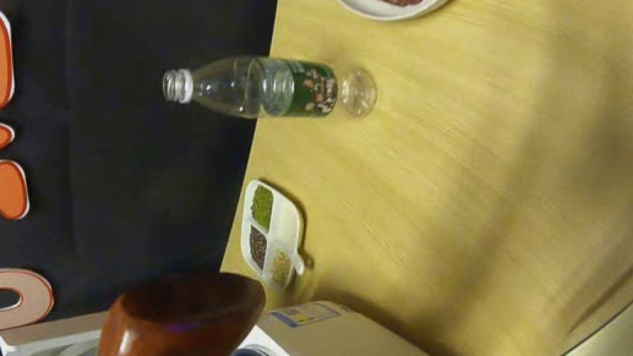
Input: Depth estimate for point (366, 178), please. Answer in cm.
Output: 47.2 centimetres.
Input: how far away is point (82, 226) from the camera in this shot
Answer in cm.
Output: 55.7 centimetres.
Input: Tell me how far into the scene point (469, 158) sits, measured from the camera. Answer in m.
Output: 0.353 metres.
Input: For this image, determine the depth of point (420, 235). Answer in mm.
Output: 413 millimetres.
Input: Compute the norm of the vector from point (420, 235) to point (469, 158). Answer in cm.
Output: 11.0 centimetres.
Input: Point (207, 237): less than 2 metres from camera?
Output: Yes.
